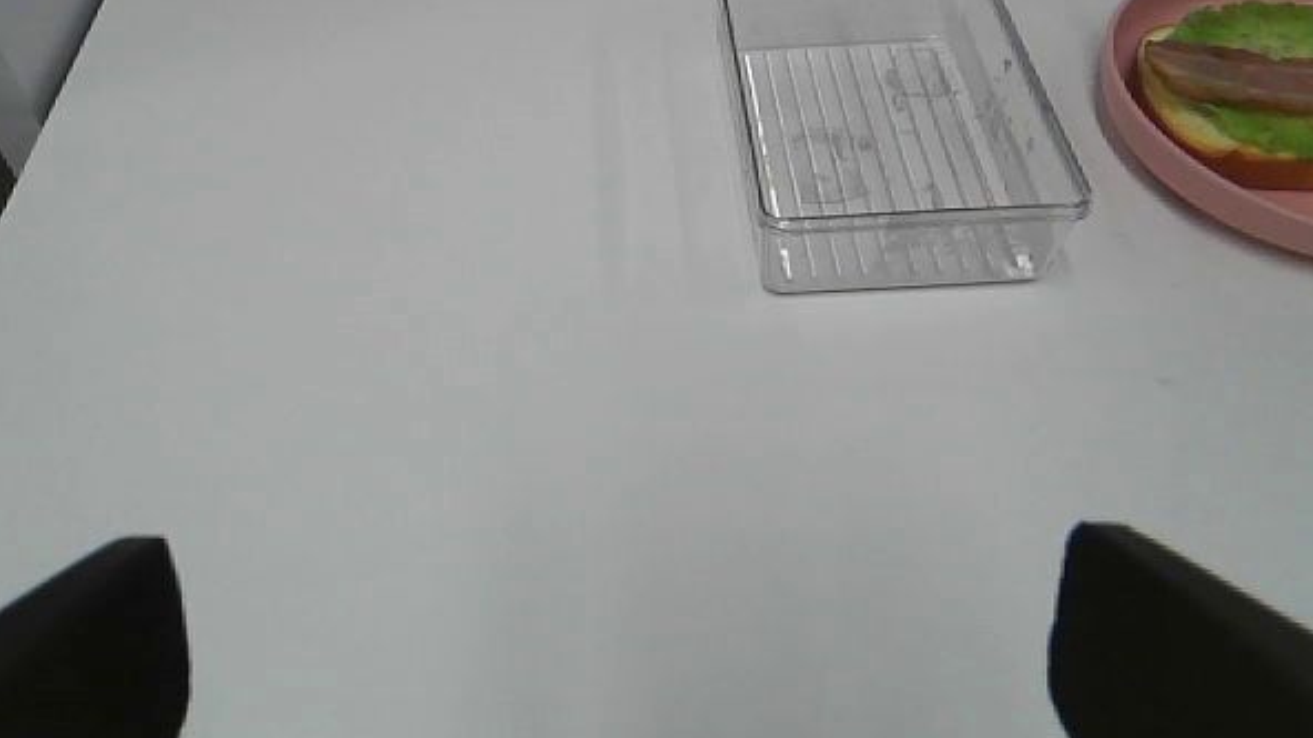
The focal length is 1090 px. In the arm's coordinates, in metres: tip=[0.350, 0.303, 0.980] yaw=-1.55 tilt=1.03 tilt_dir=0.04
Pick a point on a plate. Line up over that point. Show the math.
Plate: pixel (1283, 218)
Going straight down, the gripper lands: below the image
Offset right in the image ~ 0.278 m
Offset up in the image ~ 0.268 m
Image right, in the arm's axes = (cos(yaw), sin(yaw)) = (cos(-1.55), sin(-1.55)) = (0.021, -1.000)
Image up, in the arm's axes = (-sin(yaw), cos(yaw)) = (1.000, 0.021)
Move = offset right * image right + offset up * image up = 0.278 * (0.021, -1.000) + 0.268 * (1.000, 0.021) = (0.274, -0.272) m
Target = tip + move = (0.350, 0.303) + (0.274, -0.272) = (0.624, 0.031) m
Distance to move = sqrt(0.274**2 + (-0.272)**2) = 0.386 m
Lined up before the move (within 0.02 m)? 0.386 >= 0.02, so no
